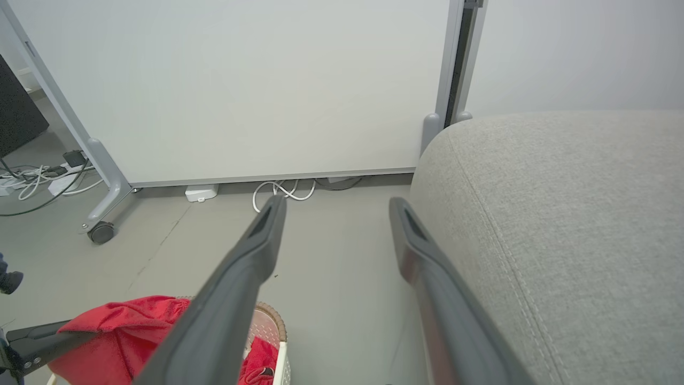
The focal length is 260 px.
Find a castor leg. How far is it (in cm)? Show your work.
Location: (101, 232)
Endpoints: (92, 241), (112, 224)
Size in pixels = sqrt((112 - 92)^2 + (241 - 224)^2) = 26 px
Physical size ≈ 6.8 cm
Depth = focal length * physical size / size in pixels = 260 * 6.8 / 26 = 68.0 cm
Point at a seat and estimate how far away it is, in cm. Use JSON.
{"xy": [561, 214], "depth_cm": 21.3}
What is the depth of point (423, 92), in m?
0.63
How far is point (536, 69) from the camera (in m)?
0.58
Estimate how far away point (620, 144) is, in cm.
27.1
